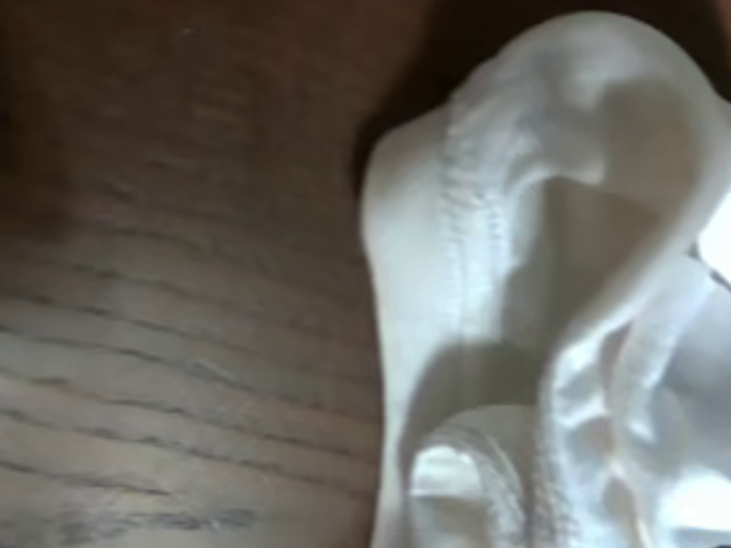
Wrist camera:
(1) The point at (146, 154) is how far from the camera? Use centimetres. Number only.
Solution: 13.4
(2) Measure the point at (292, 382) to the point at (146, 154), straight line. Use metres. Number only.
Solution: 0.049
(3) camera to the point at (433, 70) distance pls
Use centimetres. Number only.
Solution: 14.2
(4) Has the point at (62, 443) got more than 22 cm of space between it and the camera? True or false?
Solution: False
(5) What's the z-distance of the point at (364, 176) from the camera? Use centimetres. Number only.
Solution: 14.5
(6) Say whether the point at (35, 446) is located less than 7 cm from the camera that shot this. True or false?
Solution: False
